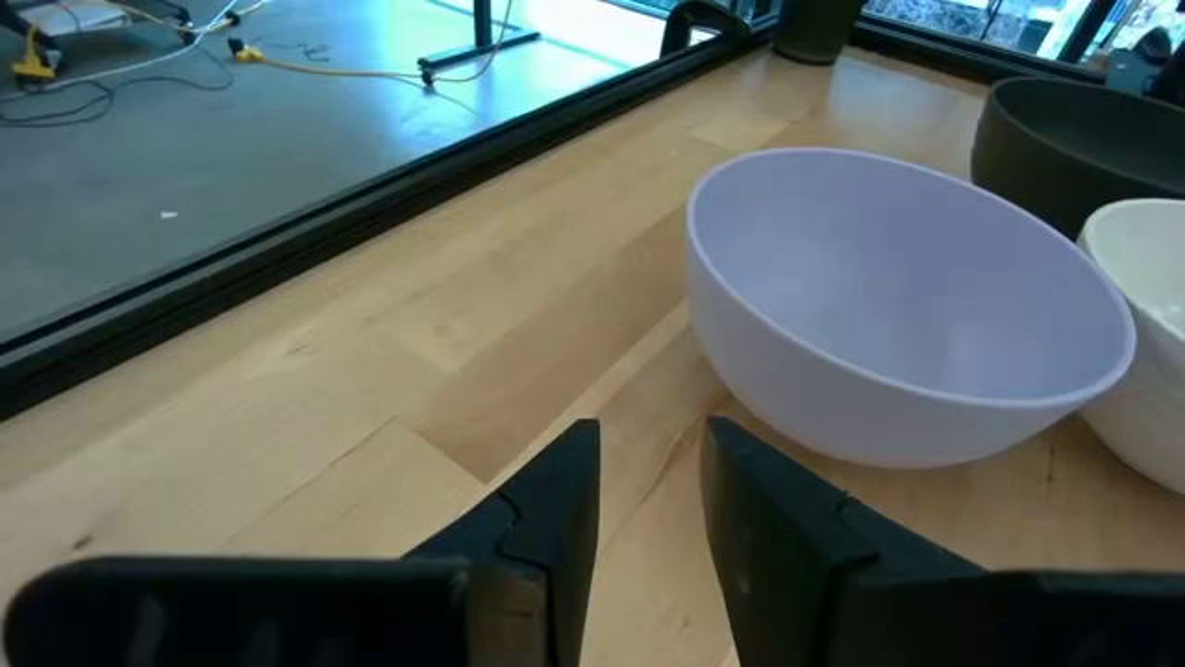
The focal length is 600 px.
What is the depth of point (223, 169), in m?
1.97
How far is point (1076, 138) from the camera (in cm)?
38.9
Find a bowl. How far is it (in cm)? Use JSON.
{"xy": [911, 325], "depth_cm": 27.3}
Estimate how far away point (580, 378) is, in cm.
25.5
